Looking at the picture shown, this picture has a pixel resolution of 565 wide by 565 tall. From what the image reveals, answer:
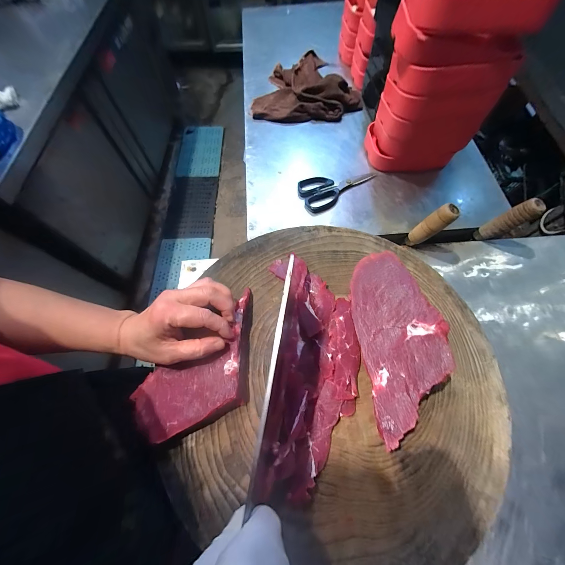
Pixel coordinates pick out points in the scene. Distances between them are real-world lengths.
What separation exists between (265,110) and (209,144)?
3.984 ft

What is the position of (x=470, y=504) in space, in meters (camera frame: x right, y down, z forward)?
(0.184, 0.218, 0.234)

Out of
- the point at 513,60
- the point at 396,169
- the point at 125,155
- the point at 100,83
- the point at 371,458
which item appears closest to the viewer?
the point at 371,458

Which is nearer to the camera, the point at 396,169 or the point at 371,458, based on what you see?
the point at 371,458

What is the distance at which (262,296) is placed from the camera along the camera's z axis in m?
0.328

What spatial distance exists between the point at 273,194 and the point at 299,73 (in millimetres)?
417

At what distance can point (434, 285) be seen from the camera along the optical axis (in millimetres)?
325

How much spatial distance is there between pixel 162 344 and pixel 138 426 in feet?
0.316

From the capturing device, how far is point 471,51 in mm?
348

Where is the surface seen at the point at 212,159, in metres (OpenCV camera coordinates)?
(-0.467, -0.815, 1.587)

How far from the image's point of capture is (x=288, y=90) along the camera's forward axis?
0.632 metres

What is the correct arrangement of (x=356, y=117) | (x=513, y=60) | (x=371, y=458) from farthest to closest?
(x=356, y=117)
(x=513, y=60)
(x=371, y=458)

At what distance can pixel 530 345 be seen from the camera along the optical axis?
0.386 meters

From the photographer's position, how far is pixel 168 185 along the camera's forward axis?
1.516 meters

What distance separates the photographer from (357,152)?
0.556m

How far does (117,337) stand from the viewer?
260mm

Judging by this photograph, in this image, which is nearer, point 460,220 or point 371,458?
point 371,458

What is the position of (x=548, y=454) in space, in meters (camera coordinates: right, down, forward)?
(0.369, 0.239, 0.332)

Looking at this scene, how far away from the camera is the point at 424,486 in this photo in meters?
0.242

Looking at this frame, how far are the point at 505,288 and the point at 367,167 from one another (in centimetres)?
35.5

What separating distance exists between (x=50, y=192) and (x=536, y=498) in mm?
1186

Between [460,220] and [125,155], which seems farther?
[125,155]

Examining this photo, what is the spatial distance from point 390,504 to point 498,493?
10.7 cm
